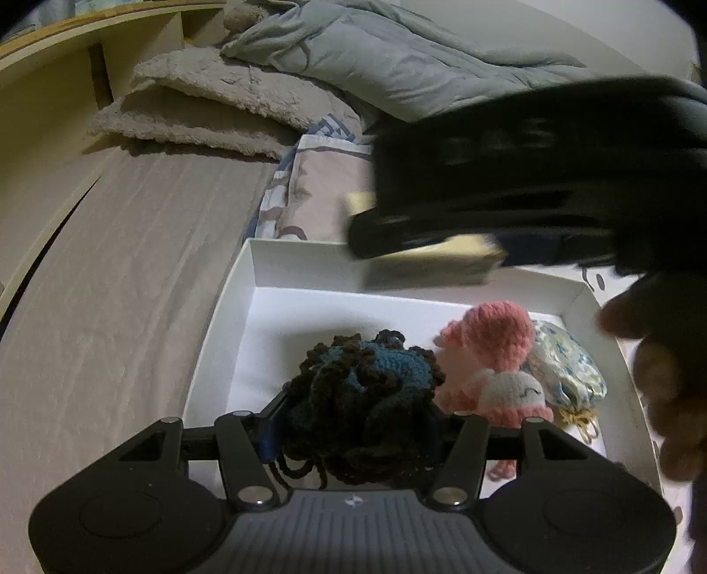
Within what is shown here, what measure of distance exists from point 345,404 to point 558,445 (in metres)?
0.077

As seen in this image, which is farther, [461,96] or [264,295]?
[461,96]

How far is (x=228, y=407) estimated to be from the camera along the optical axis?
0.672 feet

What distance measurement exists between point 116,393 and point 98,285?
0.139 meters

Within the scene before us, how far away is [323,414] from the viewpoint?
0.402ft

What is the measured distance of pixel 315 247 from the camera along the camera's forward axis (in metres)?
0.244

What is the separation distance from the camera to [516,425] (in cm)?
16.7

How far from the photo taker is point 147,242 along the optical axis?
0.320m

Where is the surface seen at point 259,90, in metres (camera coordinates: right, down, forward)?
(-0.140, -0.350, 0.392)

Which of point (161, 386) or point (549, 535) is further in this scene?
point (161, 386)

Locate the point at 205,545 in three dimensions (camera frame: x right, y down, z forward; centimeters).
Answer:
(-2.5, 3.8, 4.3)

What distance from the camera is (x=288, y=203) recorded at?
13.11 inches

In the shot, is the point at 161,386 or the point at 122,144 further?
the point at 122,144

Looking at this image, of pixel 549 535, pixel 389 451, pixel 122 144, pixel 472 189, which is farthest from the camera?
pixel 122 144

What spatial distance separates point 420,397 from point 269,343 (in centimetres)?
14.6

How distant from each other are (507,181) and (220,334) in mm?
184

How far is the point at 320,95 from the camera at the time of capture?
440mm

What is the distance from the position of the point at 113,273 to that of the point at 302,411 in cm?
30.4

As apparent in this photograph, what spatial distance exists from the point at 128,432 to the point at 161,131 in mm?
479

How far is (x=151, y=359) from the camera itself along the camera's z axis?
0.788 ft

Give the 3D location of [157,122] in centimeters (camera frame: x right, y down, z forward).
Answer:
(-32.7, -33.7, 40.7)

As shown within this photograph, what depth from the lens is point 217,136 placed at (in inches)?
16.96

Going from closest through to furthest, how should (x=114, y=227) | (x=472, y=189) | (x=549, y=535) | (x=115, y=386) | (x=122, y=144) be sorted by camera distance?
(x=549, y=535) < (x=472, y=189) < (x=115, y=386) < (x=114, y=227) < (x=122, y=144)
